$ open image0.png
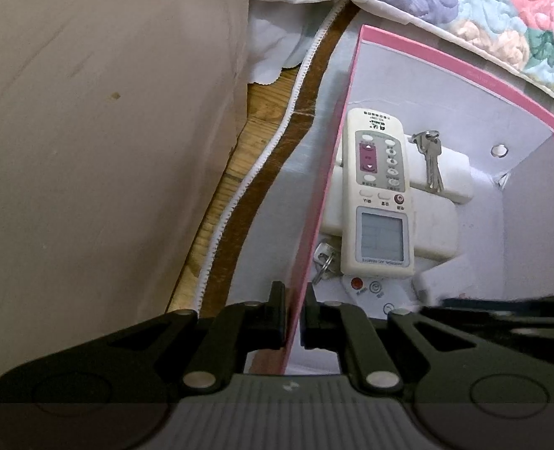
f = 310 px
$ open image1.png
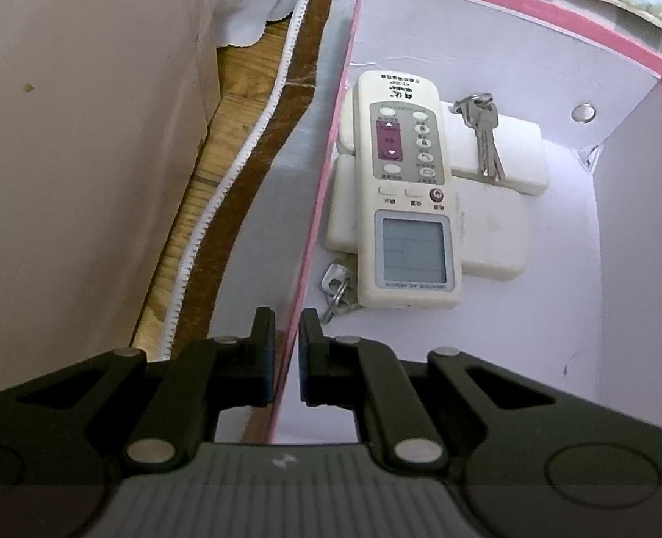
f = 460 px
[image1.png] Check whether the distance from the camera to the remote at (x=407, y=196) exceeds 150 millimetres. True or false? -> true
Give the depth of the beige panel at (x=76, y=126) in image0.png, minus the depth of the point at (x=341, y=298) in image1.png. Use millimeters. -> -162
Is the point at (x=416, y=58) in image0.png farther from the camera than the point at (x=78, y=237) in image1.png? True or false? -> true
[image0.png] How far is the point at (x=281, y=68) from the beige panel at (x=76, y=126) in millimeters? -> 264
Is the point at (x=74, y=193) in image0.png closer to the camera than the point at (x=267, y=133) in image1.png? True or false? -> true
